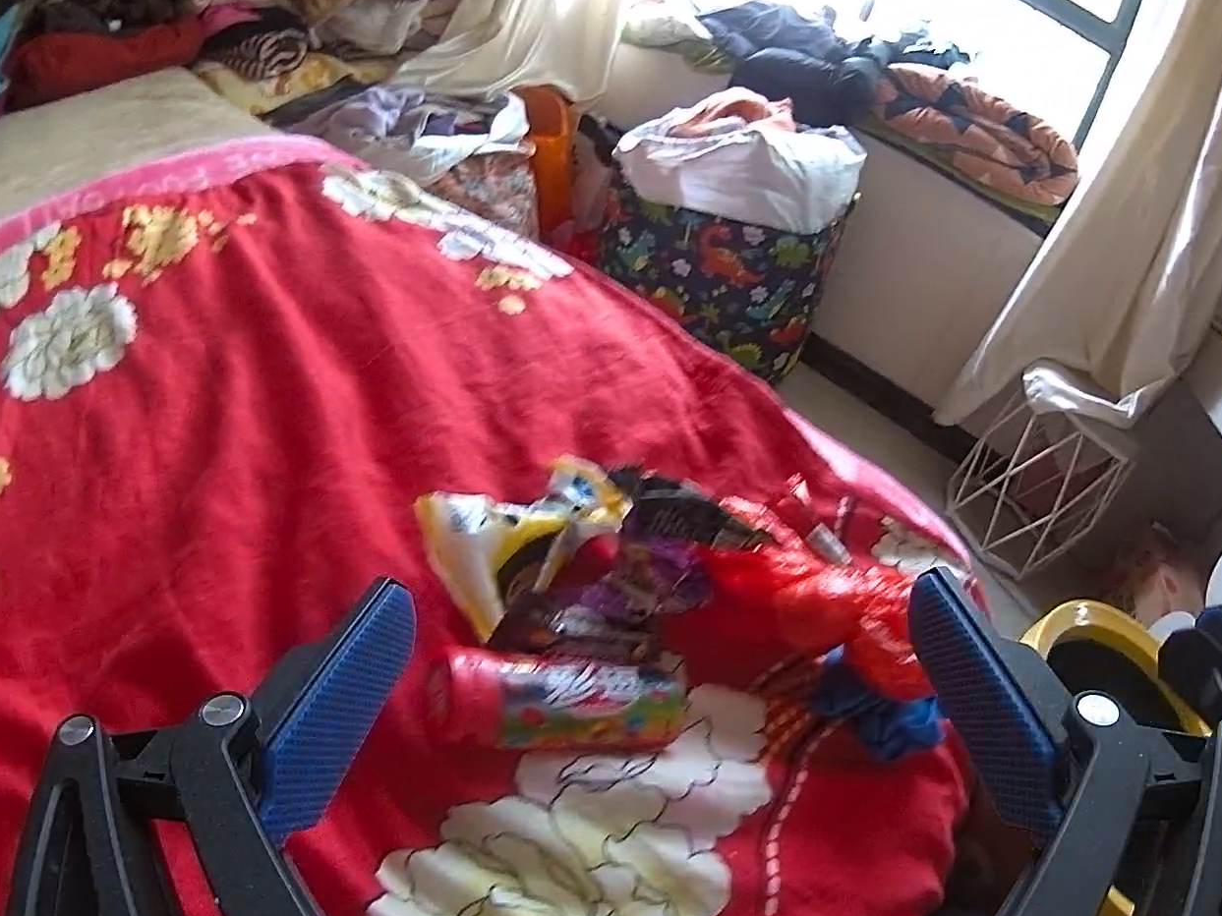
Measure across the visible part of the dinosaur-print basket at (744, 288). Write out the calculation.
Physical size ≈ 50.0 cm
Edges: (599, 264), (821, 291)
Apparent size = √((821 − 599)² + (291 − 264)²) = 224 px
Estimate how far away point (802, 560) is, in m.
0.270
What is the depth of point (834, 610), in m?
0.231
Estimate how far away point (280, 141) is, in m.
0.581
